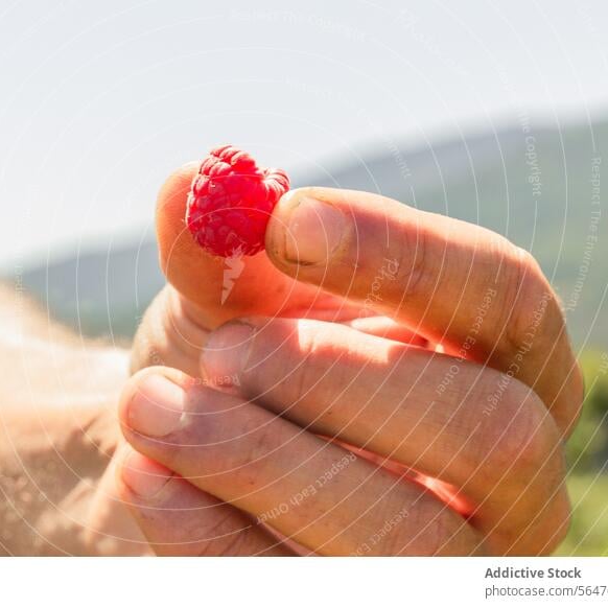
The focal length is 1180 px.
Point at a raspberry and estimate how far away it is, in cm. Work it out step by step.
Position in the image: (233, 202)
Edge pixels: (217, 255), (247, 154)
Size in pixels = √((247 - 217)² + (255 - 154)²) = 105 px
Real size ≈ 1.8 cm
Distance from the camera = focal length × real size / size in pixels = 1180 × 1.8 / 105 = 20.2 cm
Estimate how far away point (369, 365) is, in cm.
21.2
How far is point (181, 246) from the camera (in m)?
0.217
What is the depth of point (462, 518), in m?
0.219
